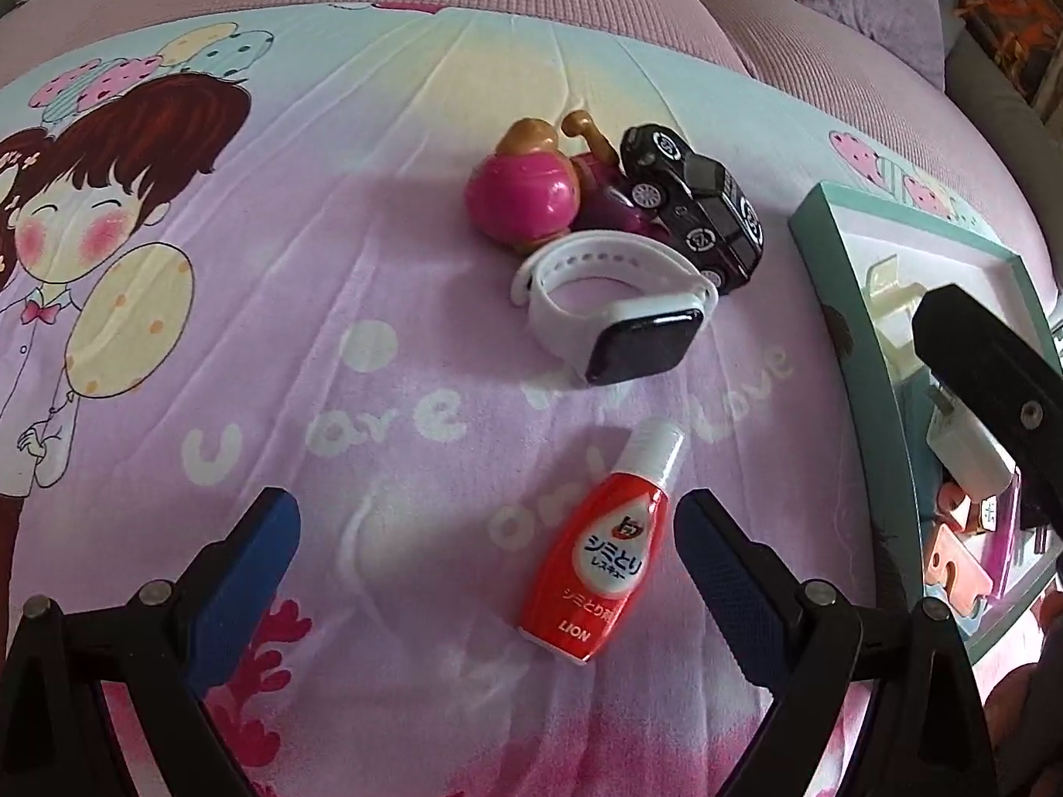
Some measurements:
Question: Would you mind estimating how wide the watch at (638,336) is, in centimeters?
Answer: 5.7 cm

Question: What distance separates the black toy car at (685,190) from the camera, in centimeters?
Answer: 13.9 cm

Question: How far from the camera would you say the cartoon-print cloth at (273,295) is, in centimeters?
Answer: 15.0 cm

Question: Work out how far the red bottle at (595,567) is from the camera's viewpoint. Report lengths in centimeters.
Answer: 11.1 cm

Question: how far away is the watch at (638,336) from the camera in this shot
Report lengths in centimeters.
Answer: 13.0 cm

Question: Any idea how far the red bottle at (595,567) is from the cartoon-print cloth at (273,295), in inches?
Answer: 5.2 in

